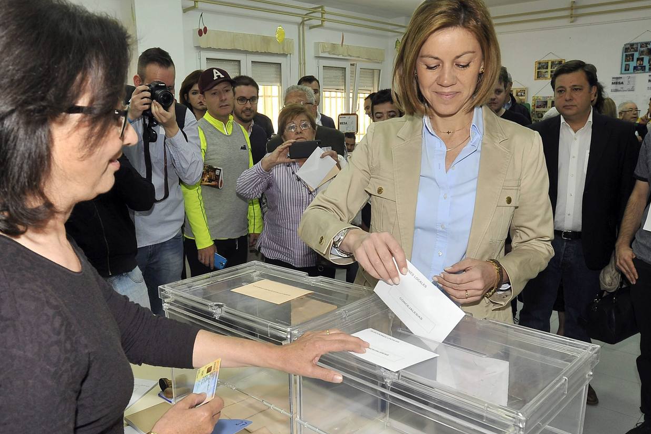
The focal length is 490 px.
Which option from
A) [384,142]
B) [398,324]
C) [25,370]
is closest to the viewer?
[25,370]

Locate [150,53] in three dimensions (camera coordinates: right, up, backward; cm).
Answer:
(-99, 93, -279)

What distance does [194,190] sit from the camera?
9.92 feet

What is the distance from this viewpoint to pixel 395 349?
1.00 metres

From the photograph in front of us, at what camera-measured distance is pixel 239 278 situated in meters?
1.54

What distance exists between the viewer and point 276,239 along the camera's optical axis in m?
3.01

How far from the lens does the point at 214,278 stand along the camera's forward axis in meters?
1.52

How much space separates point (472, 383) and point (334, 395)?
0.33 m

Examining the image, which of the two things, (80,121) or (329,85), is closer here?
(80,121)

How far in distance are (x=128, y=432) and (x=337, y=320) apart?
0.62 m

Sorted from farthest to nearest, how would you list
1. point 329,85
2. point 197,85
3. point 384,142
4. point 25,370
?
point 329,85 → point 197,85 → point 384,142 → point 25,370

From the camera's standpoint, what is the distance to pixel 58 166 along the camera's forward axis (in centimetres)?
72

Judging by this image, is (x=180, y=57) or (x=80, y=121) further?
(x=180, y=57)

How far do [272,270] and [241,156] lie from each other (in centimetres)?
199

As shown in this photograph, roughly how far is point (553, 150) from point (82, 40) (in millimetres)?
2783

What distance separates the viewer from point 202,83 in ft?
11.5

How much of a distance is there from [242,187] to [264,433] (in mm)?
2045

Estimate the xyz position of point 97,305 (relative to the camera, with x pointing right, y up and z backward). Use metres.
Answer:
(-0.38, -0.15, -0.84)

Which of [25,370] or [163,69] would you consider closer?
[25,370]

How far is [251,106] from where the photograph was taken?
4090 millimetres

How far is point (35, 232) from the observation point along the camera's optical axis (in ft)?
2.55

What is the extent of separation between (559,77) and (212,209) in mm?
2357

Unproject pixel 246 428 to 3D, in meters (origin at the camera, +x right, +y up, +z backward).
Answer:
(-0.19, -0.50, -1.18)
